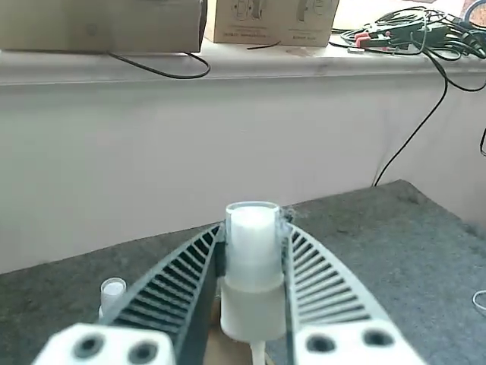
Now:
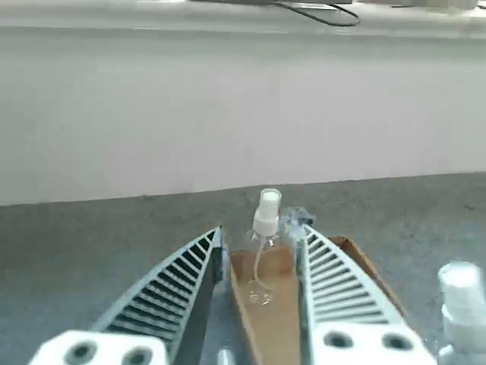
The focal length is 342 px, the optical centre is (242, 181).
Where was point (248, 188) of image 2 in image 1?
[122, 246]
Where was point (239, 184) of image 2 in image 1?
[110, 242]
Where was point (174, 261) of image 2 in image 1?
on the gripper
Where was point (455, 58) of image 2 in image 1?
[312, 94]
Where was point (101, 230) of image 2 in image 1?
out of view
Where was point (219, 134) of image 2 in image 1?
[75, 191]
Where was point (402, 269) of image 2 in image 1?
hidden
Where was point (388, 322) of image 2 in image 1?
on the gripper
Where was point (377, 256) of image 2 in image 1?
hidden
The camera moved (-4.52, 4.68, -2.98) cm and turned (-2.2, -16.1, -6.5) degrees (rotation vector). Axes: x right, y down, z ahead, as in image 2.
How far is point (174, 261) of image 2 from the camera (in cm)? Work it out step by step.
Same point in image 1: it moves with the camera, so can't triangulate
Depth by eye: about 11.0 cm
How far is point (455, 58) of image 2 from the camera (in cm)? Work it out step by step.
Same point in image 1: (312, 94)
Lens distortion: small
With the camera's turn undone = (312, 94) rotated by (2.2, 16.1, 6.5) degrees = (435, 85)
Parallax in y = 85 - 58 = 27 px
Pixels from centre = 85 - 181 = -96 px
Depth = (focal length * move down - pixels from centre * move ahead) / parallax = (342 * 4.68 - (-96) * (-2.98)) / 27 = (1600.56 - 286.08) / 27 = 1314.48 / 27 = 48.7 cm
